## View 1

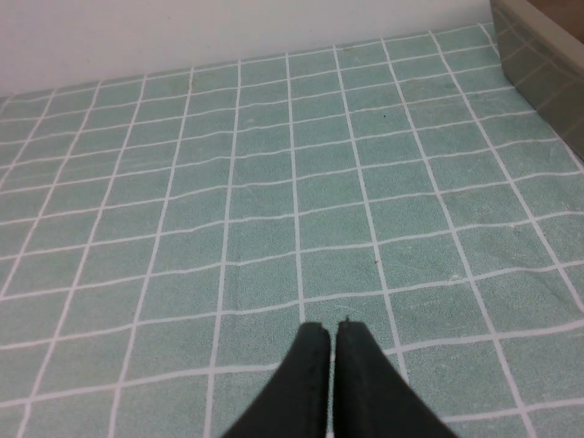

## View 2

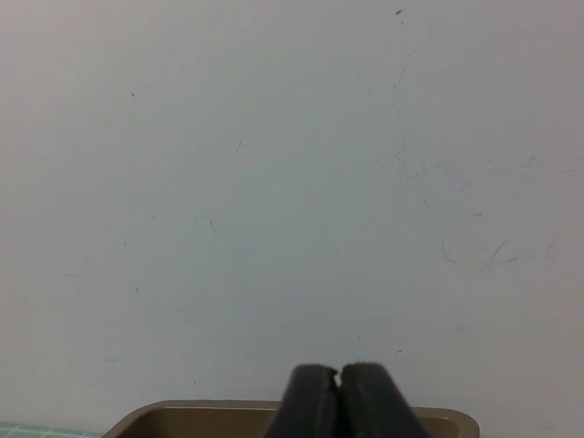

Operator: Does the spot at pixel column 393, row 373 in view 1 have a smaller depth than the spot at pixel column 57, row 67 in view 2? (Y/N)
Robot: Y.
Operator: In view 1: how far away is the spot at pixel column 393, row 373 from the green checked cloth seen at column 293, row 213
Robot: 10.8 in.
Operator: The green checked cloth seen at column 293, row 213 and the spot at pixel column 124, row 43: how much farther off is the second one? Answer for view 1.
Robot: 7.4 in.
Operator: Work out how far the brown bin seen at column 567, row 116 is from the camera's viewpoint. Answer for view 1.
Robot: 13.6 in.
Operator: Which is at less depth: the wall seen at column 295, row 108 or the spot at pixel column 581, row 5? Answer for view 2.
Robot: The spot at pixel column 581, row 5.
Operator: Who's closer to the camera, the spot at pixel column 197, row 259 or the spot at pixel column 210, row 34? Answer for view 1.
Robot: The spot at pixel column 197, row 259.
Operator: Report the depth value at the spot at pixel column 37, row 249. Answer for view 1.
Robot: 14.9 in.
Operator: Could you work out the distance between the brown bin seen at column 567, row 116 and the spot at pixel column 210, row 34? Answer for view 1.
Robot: 13.6 in.
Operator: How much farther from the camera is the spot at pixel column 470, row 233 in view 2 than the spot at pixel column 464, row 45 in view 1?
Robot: 5.1 in.
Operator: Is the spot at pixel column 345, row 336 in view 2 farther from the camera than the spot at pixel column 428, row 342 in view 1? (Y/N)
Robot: Y.
